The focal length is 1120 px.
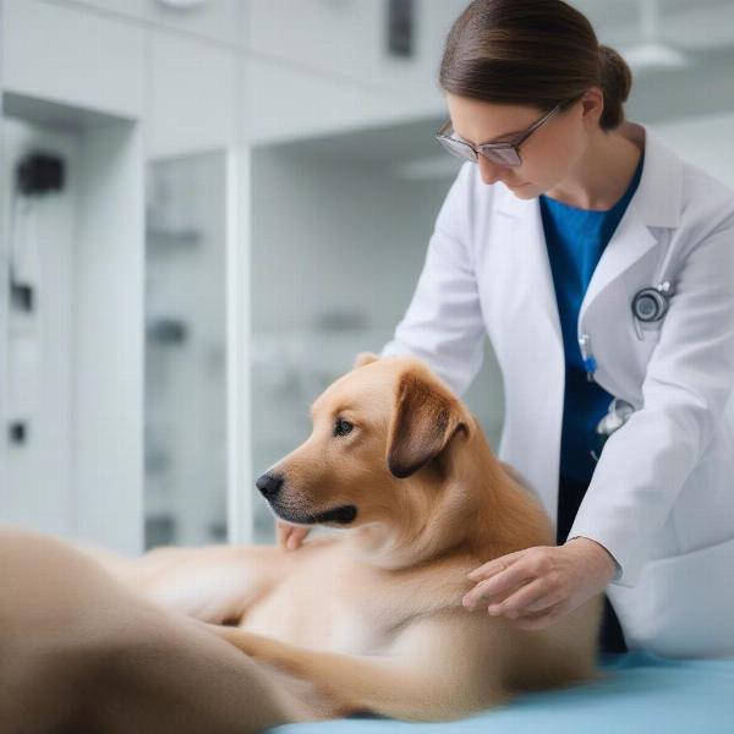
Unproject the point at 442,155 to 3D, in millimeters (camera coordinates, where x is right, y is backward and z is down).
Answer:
(223, -3318, -626)

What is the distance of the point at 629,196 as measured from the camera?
149 cm

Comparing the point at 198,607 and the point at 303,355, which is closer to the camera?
the point at 198,607

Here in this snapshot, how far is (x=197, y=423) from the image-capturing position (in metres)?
3.56

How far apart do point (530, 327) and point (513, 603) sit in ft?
1.63

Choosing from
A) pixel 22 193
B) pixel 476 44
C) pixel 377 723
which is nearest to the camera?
pixel 377 723

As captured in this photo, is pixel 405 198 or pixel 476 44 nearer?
pixel 476 44

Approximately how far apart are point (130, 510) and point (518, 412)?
206 centimetres

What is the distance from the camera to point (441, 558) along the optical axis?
128 cm

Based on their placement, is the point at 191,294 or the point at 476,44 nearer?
the point at 476,44

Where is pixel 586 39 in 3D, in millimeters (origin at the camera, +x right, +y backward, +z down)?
(263, -1337, -391)

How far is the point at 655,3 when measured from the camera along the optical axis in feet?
10.0

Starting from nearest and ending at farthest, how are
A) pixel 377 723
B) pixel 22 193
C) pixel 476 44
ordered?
pixel 377 723 → pixel 476 44 → pixel 22 193

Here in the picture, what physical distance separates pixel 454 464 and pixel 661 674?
1.26ft

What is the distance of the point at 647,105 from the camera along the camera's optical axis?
2936mm

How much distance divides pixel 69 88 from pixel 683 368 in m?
2.33

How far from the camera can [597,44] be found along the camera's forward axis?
4.51 feet

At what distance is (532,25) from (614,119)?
9.1 inches

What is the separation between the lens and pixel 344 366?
3.69 meters

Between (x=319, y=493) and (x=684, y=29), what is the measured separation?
2227 mm

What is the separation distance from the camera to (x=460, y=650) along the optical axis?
3.85ft

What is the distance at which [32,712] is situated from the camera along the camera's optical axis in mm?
900

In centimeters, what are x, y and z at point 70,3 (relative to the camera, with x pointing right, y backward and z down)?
(-84, -317, -103)
